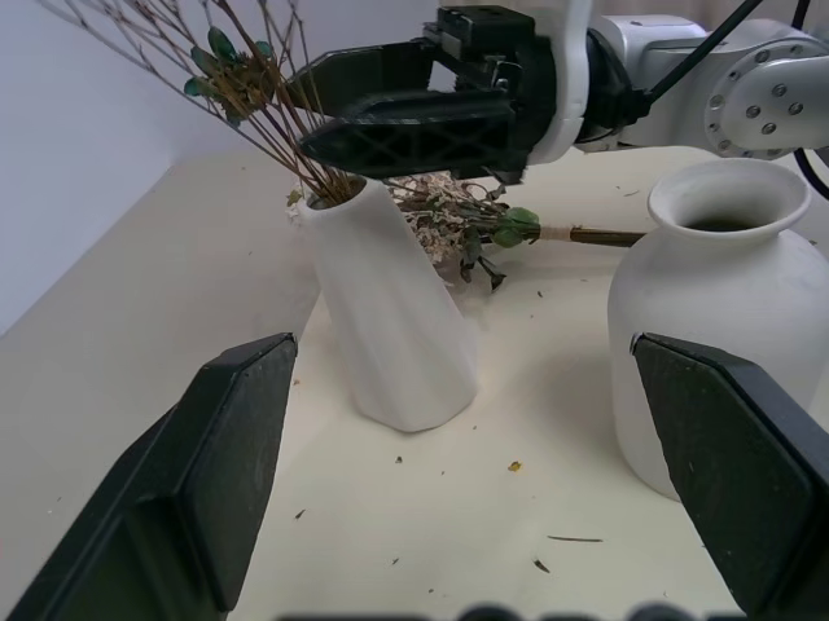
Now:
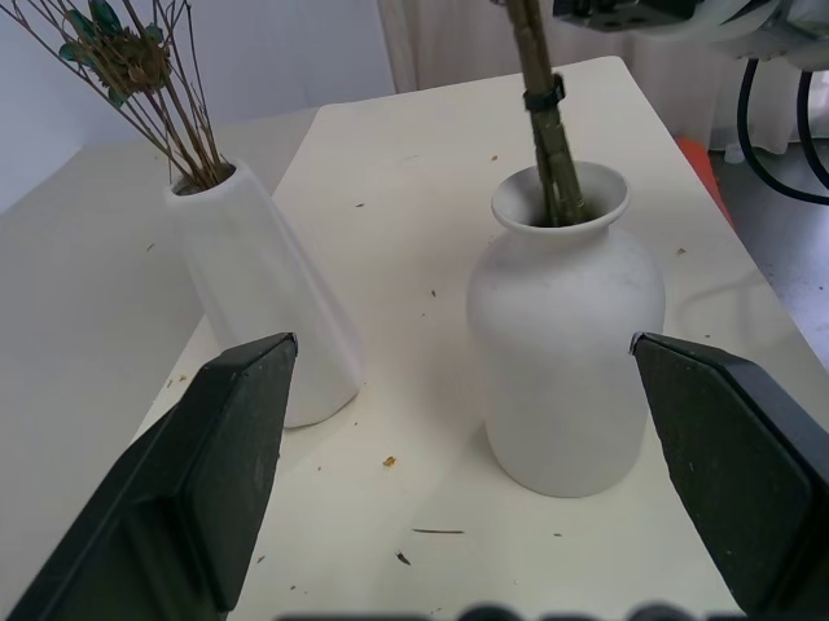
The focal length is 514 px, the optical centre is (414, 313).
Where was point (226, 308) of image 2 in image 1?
[352, 316]
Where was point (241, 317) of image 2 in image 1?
[367, 324]
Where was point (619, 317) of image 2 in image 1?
[789, 323]
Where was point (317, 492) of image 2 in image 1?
[443, 495]
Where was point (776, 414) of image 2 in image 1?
on the gripper
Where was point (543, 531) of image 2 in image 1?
[686, 542]
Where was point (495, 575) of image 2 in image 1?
[639, 586]
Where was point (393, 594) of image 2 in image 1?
[532, 601]
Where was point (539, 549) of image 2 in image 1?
[684, 561]
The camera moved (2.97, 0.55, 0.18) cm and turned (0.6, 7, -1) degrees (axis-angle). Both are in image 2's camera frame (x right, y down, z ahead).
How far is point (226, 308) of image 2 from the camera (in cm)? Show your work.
Match in image 1: (352, 316)
Lens distortion: small
Without the rotation = (352, 316) rotated by (-0.6, -7, 1) degrees = (287, 320)
Shift in x = 287 - 226 = 61 px
Pixels from centre = 287 - 414 = -127 px
Depth = (focal length * move right - pixels from centre * move ahead) / shift = (514 * 2.97 - (-127) * 0.18) / 61 = (1526.58 - (-22.86)) / 61 = 1549.44 / 61 = 25.4 cm
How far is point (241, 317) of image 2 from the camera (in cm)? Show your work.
Match in image 1: (367, 324)
Lens distortion: small
Without the rotation = (367, 324) rotated by (-0.6, -7, 1) degrees = (302, 328)
Shift in x = 302 - 241 = 61 px
Pixels from centre = 302 - 414 = -112 px
Depth = (focal length * move right - pixels from centre * move ahead) / shift = (514 * 2.97 - (-112) * 0.18) / 61 = (1526.58 - (-20.16)) / 61 = 1546.74 / 61 = 25.4 cm
